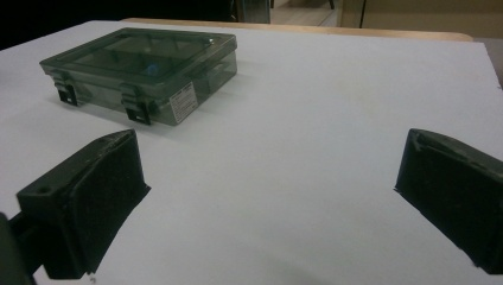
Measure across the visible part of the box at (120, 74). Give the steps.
Physical size: about 22.1 cm
Edges: (42, 69), (227, 81)
Size in pixels = sqrt((227 - 42)^2 + (81 - 69)^2) = 185 px
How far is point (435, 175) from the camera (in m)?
0.075
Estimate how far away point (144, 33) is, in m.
0.358
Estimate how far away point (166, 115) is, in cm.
25.1
